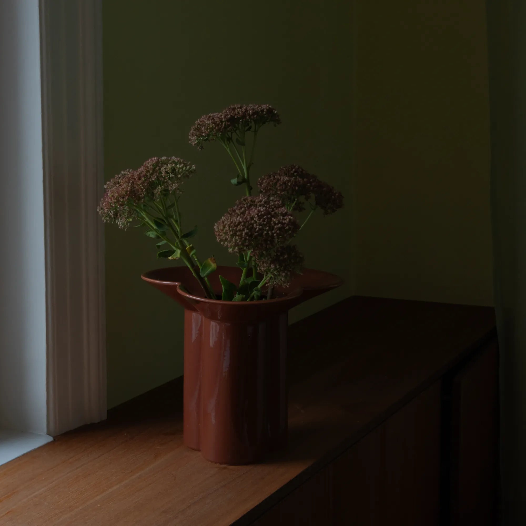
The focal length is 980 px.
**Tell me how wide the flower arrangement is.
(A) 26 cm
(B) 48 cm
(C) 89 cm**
(A)

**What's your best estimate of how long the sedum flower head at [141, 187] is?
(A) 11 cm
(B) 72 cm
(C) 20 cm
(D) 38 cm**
(A)

